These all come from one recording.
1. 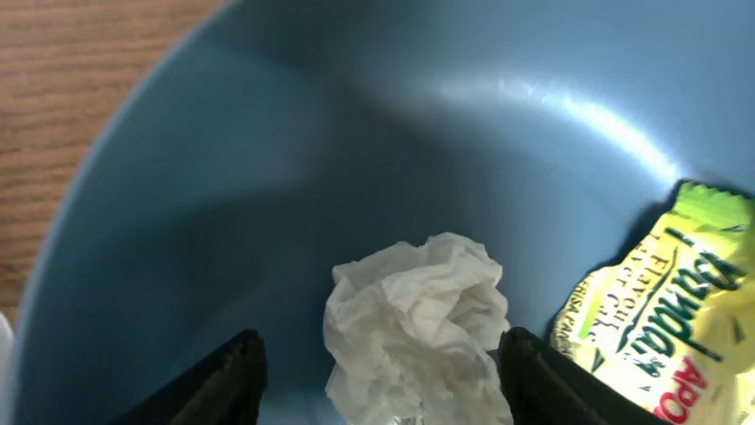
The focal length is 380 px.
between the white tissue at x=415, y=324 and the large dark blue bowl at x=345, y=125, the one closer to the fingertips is the white tissue.
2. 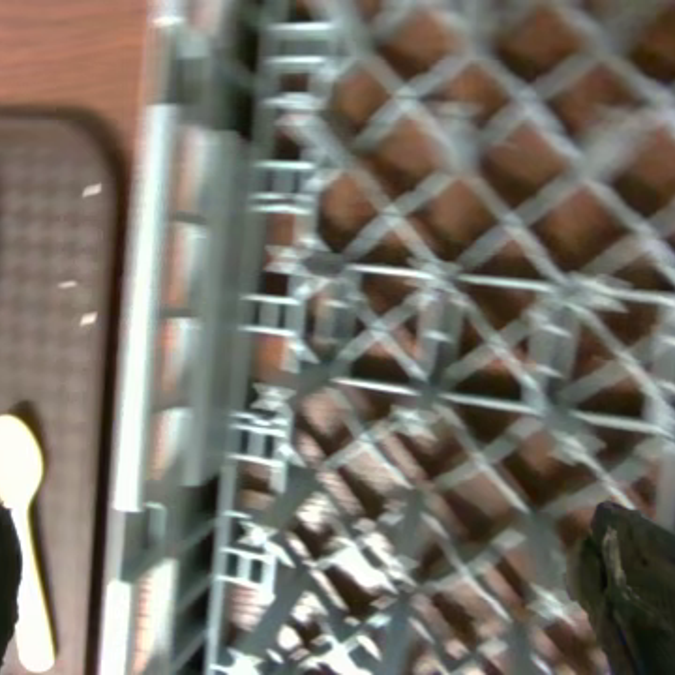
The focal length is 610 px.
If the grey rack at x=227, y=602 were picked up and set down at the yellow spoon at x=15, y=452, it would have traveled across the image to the left.
